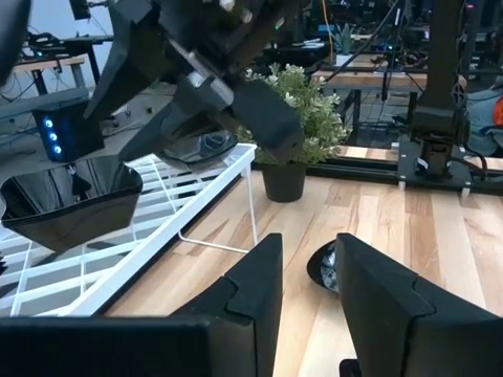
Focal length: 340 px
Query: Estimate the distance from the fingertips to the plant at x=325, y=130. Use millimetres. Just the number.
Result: 423
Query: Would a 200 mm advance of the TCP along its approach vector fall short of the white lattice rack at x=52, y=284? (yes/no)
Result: No.
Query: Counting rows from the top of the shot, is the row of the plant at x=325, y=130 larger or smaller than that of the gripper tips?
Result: Smaller.
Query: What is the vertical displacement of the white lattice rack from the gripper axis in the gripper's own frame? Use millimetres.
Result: down: 71
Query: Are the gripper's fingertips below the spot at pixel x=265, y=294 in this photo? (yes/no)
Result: No.
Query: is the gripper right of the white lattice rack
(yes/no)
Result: Yes.
